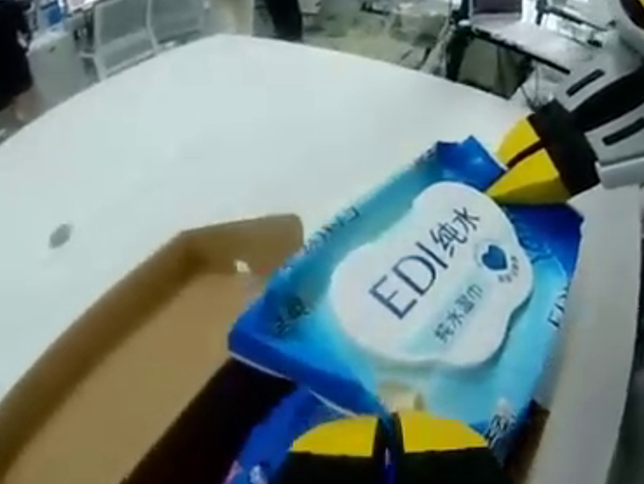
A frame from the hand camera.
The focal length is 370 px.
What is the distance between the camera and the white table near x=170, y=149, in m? About 0.500 metres
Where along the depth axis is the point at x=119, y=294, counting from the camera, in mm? About 271 millimetres
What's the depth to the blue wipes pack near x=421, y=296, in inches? About 5.5 inches
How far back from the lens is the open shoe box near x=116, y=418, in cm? About 21.6 centimetres
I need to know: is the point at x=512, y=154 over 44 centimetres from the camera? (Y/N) N
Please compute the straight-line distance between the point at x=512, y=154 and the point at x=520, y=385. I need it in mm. About 123 millimetres
